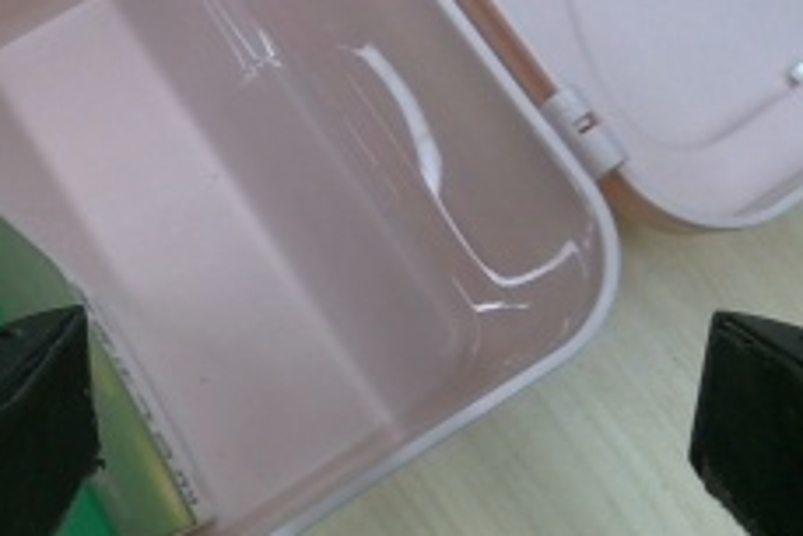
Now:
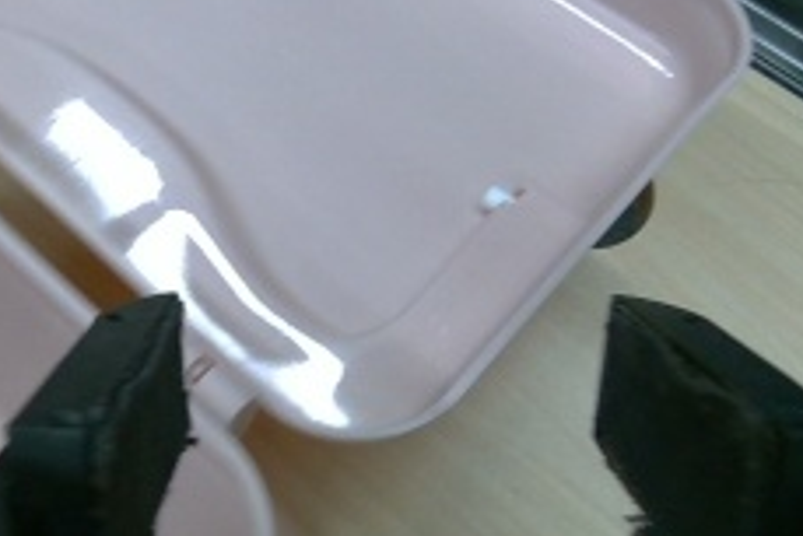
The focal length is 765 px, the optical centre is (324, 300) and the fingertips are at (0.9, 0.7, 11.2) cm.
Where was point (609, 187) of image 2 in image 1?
out of view
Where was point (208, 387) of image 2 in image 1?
[595, 138]
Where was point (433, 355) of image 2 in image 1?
[734, 181]
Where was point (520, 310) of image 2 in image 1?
out of view
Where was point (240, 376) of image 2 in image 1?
[615, 140]
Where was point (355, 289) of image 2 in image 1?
[668, 111]
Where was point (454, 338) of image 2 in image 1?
[750, 178]
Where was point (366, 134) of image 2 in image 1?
out of view
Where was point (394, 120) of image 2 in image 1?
out of view
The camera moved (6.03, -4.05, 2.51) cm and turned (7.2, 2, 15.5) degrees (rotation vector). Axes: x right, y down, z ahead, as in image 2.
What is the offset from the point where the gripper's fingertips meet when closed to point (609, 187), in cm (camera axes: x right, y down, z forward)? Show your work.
Same point in image 1: out of view, so can't triangulate
Depth ≈ 18.2 cm
Right of the camera = (x − centre x) × depth / focal length = (609 − 324) × 18.2 / 765 = 6.8 cm
Down from the camera = (y − centre y) × depth / focal length = (187 − 300) × 18.2 / 765 = -2.7 cm
From the fingertips = (right, down, depth) − fingertips = (6.8, -2.7, 18.2) − (0.9, 0.7, 11.2) = (5.9, -3.4, 7.0) cm
Between the fingers? no
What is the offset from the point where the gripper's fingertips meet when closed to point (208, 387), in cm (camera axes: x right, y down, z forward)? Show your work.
Same point in image 1: (595, 138)
Lens distortion: small
Corrected for the turn = (595, 138) rotated by (-7.2, -2, -15.5) degrees = (521, 176)
Shift in x = 521 − 208 = 313 px
Pixels from centre = 521 − 324 = 197 px
Depth = (focal length × move right − pixels from centre × move ahead) / shift = (765 × 6.03 − 197 × 2.51) / 313 = (4612.95 − 494.47) / 313 = 4118.48 / 313 = 13.2 cm
Right of the camera = (x − centre x) × depth / focal length = (208 − 324) × 13.2 / 765 = -2.0 cm
Down from the camera = (y − centre y) × depth / focal length = (387 − 300) × 13.2 / 765 = 1.5 cm
From the fingertips = (right, down, depth) − fingertips = (-2.0, 1.5, 13.2) − (0.9, 0.7, 11.2) = (-2.9, 0.8, 2.0) cm
Between the fingers? no
